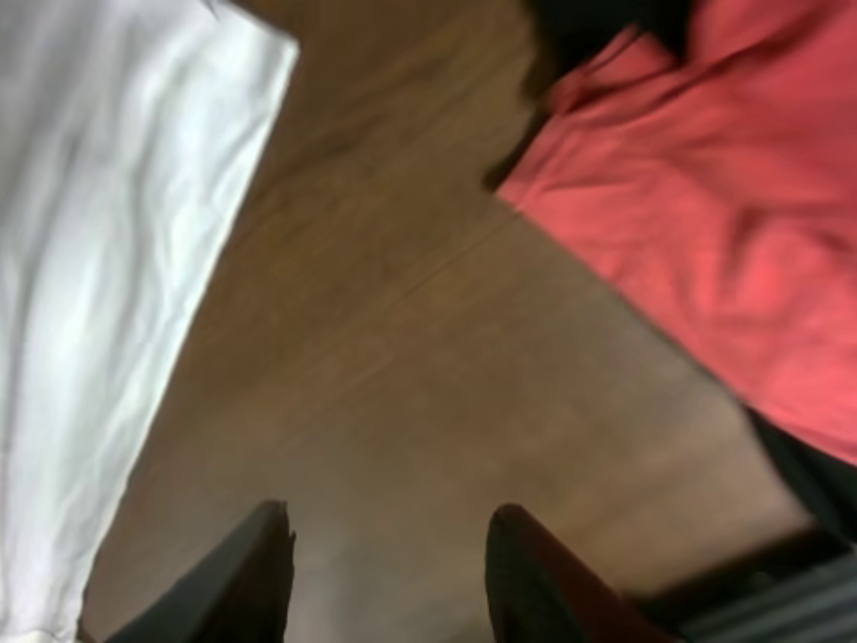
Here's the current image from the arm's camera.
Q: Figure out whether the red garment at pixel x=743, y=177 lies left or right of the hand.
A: right
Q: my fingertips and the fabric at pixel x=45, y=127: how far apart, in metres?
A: about 0.291 metres
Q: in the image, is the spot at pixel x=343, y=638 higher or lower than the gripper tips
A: lower
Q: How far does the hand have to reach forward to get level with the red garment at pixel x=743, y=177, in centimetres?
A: about 15.8 centimetres
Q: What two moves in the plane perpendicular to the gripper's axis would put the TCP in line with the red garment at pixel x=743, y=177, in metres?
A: 0.139 metres right; 0.028 metres up
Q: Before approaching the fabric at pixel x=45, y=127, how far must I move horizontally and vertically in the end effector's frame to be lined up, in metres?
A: 0.174 metres left; 0.039 metres up
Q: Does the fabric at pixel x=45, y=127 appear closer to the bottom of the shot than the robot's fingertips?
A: no
